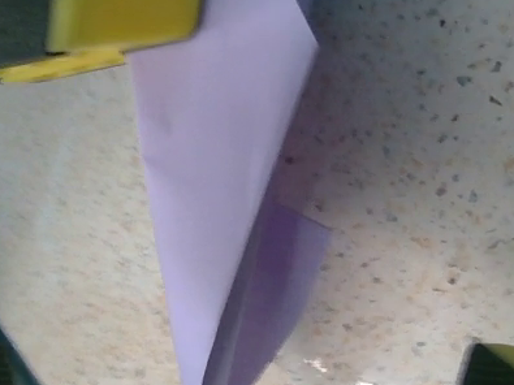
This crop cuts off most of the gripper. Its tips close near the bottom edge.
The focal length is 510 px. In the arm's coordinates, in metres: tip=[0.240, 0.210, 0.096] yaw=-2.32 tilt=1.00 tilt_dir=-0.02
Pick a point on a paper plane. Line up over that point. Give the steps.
Paper plane: at (228, 124)
Spot straight below the gripper: (445, 337)
Offset right in the image ~ -0.022 m
Offset up in the image ~ 0.057 m
Image right, in the arm's axes = (cos(yaw), sin(yaw)) = (cos(-2.32), sin(-2.32)) = (-0.681, -0.732)
Image up, in the arm's axes = (-sin(yaw), cos(yaw)) = (0.732, -0.681)
Move = offset right * image right + offset up * image up = -0.022 * (-0.681, -0.732) + 0.057 * (0.732, -0.681) = (0.057, -0.023) m
New position = tip + move = (0.240, 0.210) + (0.057, -0.023) = (0.297, 0.187) m
Length of the move = sqrt(0.057**2 + (-0.023)**2) = 0.061 m
Lined up before the move (within 0.02 m)? 0.061 >= 0.02, so no
